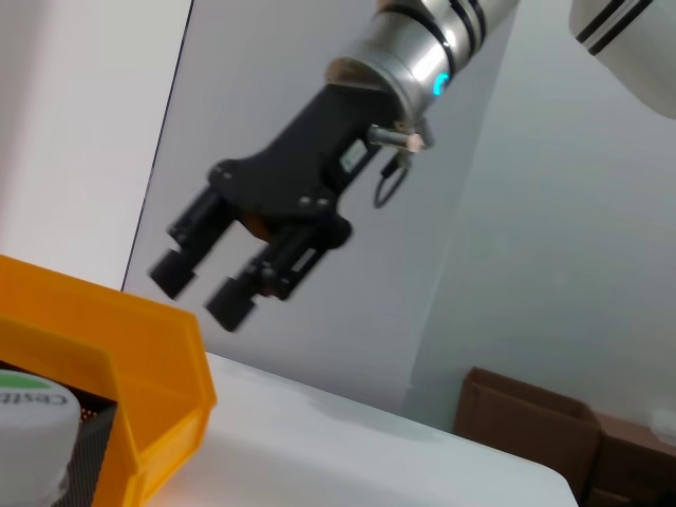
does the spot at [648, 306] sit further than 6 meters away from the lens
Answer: Nope.
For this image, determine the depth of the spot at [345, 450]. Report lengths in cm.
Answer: About 63.6 centimeters from the camera.
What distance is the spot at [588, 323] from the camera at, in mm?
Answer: About 2603 millimeters.
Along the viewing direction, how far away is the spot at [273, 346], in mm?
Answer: That's 856 millimeters.
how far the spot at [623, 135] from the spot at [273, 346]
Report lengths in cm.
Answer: That's roughly 207.5 centimeters.
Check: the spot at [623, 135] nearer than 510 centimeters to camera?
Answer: Yep.
